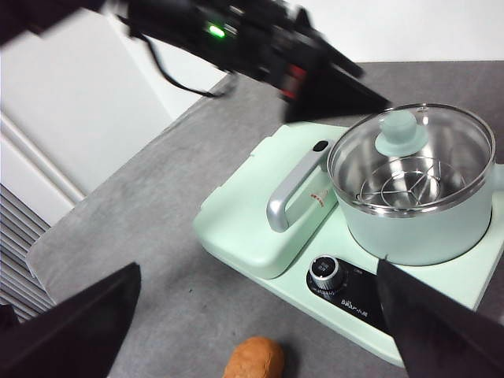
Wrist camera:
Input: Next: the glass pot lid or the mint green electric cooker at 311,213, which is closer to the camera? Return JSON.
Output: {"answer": "glass pot lid"}
